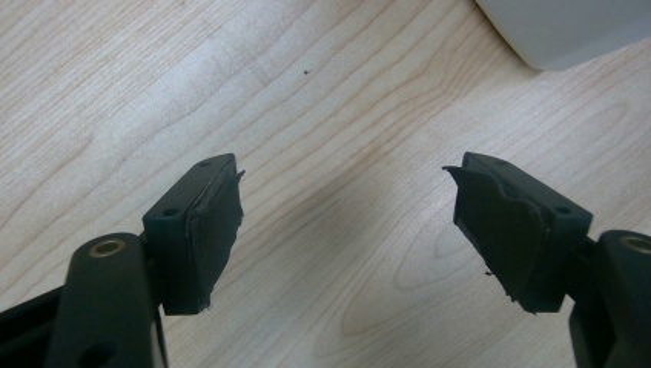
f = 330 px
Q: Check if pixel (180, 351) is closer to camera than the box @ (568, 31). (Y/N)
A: N
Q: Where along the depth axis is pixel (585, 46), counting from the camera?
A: about 11.0 centimeters
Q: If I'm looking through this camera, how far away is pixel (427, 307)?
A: about 14.4 centimeters
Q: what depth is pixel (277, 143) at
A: about 13.8 centimeters
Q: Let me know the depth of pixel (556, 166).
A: about 14.4 centimeters
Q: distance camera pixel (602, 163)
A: about 14.5 centimeters
